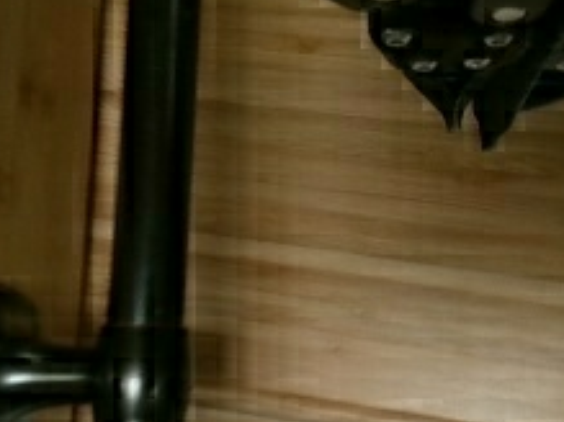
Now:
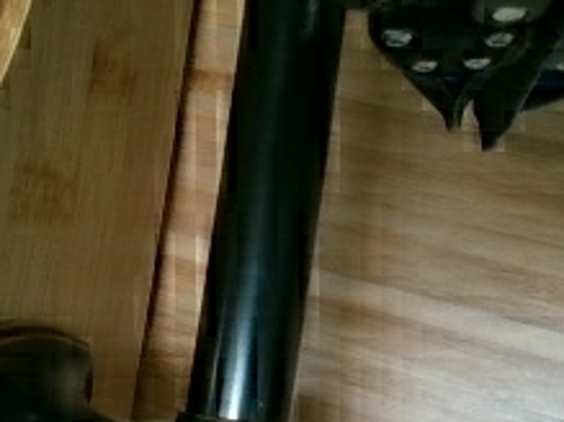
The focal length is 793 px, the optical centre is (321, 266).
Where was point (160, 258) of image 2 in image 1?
[88, 241]
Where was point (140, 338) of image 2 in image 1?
[76, 303]
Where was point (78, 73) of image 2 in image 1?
[8, 96]
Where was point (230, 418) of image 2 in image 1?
[138, 324]
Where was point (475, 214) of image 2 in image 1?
[330, 181]
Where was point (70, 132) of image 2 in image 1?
[6, 140]
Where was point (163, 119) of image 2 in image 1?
[80, 131]
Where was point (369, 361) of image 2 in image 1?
[260, 302]
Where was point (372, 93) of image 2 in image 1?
[244, 97]
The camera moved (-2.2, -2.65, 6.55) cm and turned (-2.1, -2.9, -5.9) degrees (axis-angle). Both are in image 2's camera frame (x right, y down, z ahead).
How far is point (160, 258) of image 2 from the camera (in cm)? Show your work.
In image 1: (88, 241)
Lens distortion: small
Without the rotation = (88, 241) rotated by (2.1, 2.9, 5.9) degrees = (136, 191)
Parallax in y = 191 - 258 = -67 px
Pixels from centre = 191 - 266 = -75 px
Depth = (focal length · move down - pixels from centre · move ahead) / parallax = (793 · (-2.65) - (-75) · 6.55) / (-67) = (-2101.45 - (-491.25)) / (-67) = -1610.2 / (-67) = 24.0 cm
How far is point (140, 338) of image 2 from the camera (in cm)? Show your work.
In image 1: (76, 303)
Lens distortion: small
Without the rotation = (76, 303) rotated by (2.1, 2.9, 5.9) degrees = (118, 251)
Parallax in y = 251 - 338 = -87 px
Pixels from centre = 251 - 266 = -15 px
Depth = (focal length · move down - pixels from centre · move ahead) / parallax = (793 · (-2.65) - (-15) · 6.55) / (-87) = (-2101.45 - (-98.25)) / (-87) = -2003.2 / (-87) = 23.0 cm
